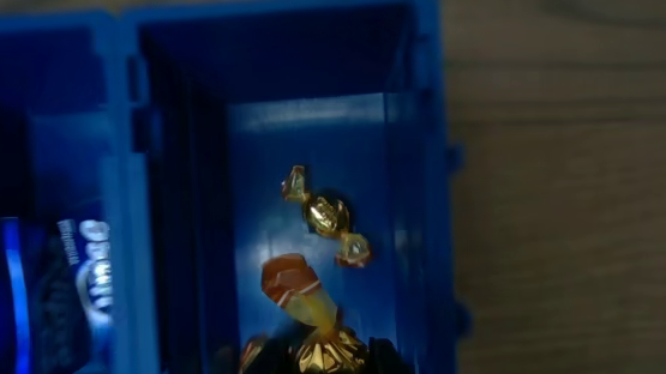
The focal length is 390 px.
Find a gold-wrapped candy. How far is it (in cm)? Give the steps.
Location: (323, 209)
Edge pixels: (291, 173), (365, 262)
Size in pixels = √((365 − 291)² + (262 − 173)²) = 116 px
Physical size ≈ 5.8 cm
Distance = focal length × physical size / size in pixels = 390 × 5.8 / 116 = 19.5 cm
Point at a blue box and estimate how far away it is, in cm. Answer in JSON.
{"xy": [161, 107], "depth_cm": 13.6}
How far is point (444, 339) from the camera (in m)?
0.123
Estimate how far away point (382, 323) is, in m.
0.199
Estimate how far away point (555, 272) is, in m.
0.203
